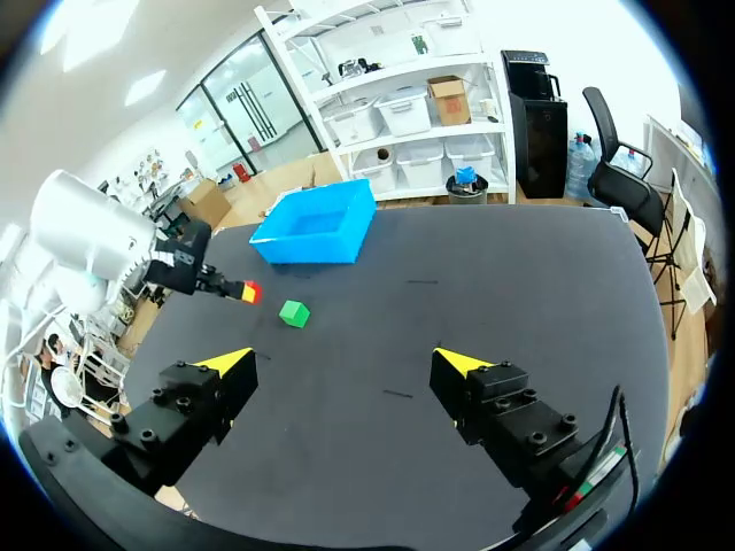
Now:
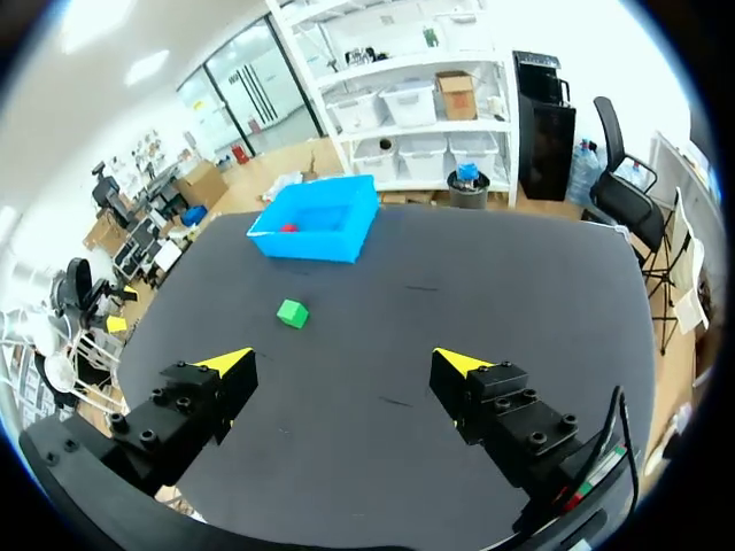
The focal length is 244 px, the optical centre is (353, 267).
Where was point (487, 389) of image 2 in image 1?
on the gripper
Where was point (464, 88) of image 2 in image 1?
[456, 92]
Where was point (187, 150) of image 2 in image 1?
[189, 170]
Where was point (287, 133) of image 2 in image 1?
[287, 150]
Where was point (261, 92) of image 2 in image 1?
[259, 109]
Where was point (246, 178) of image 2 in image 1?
[248, 196]
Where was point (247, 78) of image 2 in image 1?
[245, 96]
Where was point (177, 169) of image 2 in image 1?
[180, 188]
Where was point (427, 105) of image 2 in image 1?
[421, 111]
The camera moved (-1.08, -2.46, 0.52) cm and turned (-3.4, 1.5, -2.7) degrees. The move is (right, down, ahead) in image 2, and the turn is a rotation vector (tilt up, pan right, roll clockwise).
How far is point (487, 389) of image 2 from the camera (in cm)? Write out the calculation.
Match in image 1: it moves with the camera, so can't triangulate
Depth ≈ 6.4 cm
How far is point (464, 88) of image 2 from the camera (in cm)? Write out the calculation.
Match in image 1: (456, 92)
Lens distortion: too large to triangulate
Depth ≈ 87.9 cm
